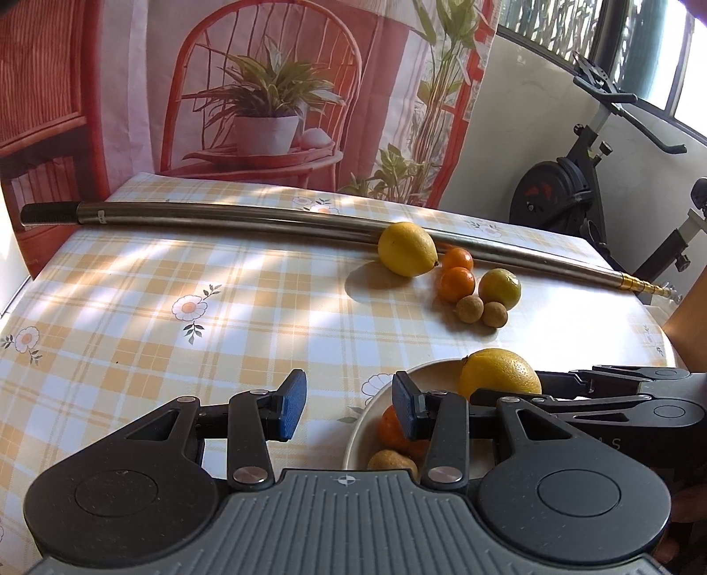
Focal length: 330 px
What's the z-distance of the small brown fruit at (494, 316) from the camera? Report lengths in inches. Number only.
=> 12
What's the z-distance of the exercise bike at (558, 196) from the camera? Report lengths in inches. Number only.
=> 43
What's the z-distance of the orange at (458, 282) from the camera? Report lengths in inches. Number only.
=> 13
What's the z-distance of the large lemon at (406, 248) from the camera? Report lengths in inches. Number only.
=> 13
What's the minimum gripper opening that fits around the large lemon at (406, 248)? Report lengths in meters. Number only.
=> 0.06
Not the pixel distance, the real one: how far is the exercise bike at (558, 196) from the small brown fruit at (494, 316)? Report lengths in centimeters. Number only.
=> 114
